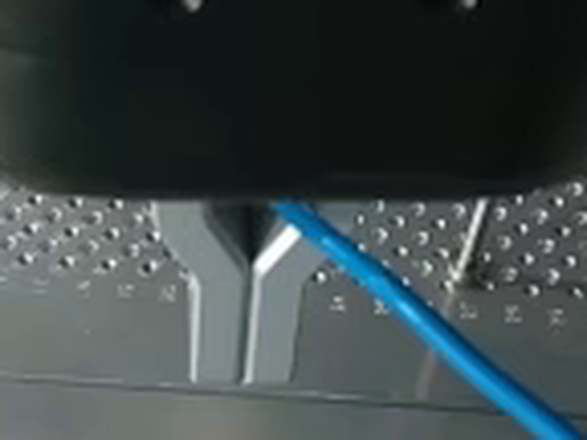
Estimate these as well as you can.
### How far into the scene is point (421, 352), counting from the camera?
About 56.5 cm.

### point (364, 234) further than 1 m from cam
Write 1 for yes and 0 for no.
0

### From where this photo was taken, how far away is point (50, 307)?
About 55.9 cm.

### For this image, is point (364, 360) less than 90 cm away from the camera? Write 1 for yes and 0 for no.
1

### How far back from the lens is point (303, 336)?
About 56.6 cm.

